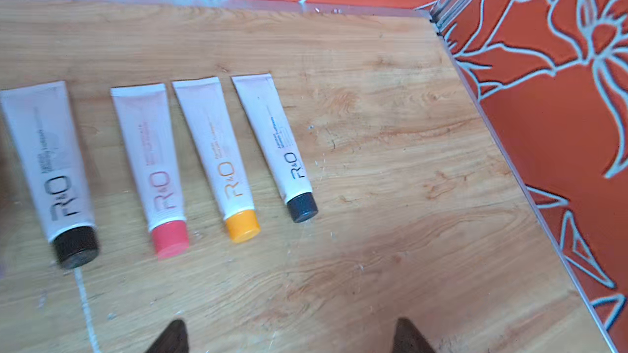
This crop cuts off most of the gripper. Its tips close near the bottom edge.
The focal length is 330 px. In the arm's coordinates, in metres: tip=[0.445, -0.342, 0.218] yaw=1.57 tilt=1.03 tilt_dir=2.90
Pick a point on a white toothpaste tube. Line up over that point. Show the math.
White toothpaste tube: at (259, 95)
Spot straight below the gripper: (194, 345)
Error right in the picture ~ 0.041 m
Error up in the picture ~ 0.234 m
Picture right, in the arm's axes = (cos(yaw), sin(yaw)) = (cos(1.57), sin(1.57)) = (0.001, 1.000)
Picture up, in the arm's axes = (-sin(yaw), cos(yaw)) = (-1.000, 0.001)
Move = error right * picture right + error up * picture up = 0.041 * (0.001, 1.000) + 0.234 * (-1.000, 0.001) = (-0.234, 0.041) m
Target = tip + move = (0.445, -0.342) + (-0.234, 0.041) = (0.211, -0.301) m
Distance to move = sqrt((-0.234)**2 + 0.041**2) = 0.238 m
Already lined up (within 0.02 m)? 0.238 >= 0.02, so no
